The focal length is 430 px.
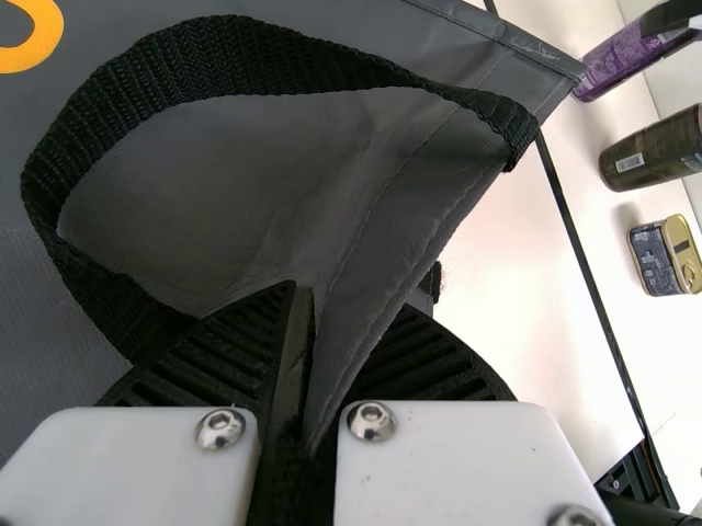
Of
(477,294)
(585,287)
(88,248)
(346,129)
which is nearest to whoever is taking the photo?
(88,248)

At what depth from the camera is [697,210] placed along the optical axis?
0.66m

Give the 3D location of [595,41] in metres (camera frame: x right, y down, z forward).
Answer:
(0.350, -0.309, 0.607)

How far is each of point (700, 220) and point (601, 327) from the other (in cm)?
33.6

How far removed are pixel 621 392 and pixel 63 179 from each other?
56.8 centimetres

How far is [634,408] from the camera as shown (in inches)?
19.63

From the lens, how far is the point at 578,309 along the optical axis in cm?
47.9

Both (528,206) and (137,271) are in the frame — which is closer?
(137,271)

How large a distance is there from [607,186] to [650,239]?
8.4 centimetres

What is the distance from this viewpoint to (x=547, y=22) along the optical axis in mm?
559

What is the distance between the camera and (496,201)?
0.45 meters

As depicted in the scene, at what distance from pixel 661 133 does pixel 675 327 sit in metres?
0.26

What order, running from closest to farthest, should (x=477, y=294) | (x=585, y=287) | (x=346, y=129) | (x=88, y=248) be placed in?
(x=88, y=248), (x=346, y=129), (x=477, y=294), (x=585, y=287)

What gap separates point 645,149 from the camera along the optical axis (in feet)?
1.66

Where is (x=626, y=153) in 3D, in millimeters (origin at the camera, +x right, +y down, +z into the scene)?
(343, -127, 527)

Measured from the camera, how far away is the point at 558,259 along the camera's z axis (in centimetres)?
47.8

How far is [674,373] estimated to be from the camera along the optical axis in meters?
0.55

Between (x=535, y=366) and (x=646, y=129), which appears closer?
(x=535, y=366)

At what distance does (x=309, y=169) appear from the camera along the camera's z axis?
0.24 m

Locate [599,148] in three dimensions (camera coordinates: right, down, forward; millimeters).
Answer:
(329, -143, 562)

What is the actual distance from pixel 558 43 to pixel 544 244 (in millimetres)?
294

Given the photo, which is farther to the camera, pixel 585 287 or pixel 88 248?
pixel 585 287

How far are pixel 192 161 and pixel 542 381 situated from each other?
15.29 inches
